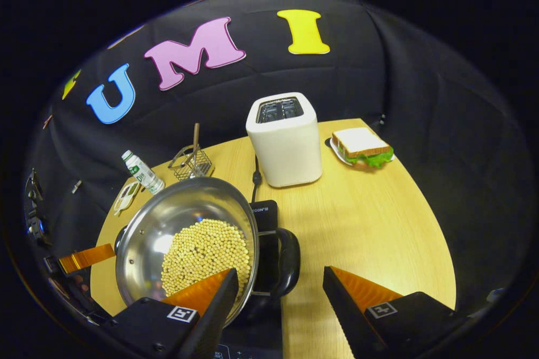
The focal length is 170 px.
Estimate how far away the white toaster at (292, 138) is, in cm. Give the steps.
True size ~ 12.0 cm
Endpoints: (252, 145), (319, 134)
Apparent size = sqrt((319 - 252)**2 + (145 - 134)**2) = 68 px
Distance from the camera = focal length * true size / apparent size = 170 * 12.0 / 68 = 30.0 cm
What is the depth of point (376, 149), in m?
0.328
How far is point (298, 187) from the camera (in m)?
0.379
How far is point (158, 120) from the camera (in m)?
0.586
